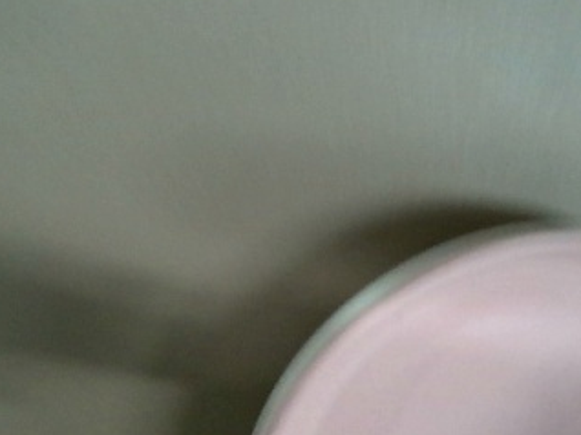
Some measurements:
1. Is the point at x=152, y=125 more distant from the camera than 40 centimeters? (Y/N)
N
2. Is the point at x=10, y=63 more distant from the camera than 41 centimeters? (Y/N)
N
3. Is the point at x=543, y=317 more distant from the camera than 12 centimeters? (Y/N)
Y
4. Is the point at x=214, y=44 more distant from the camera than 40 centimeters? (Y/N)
N
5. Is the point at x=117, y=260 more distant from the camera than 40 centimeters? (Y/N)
N
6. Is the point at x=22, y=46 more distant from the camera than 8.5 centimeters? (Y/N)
Y
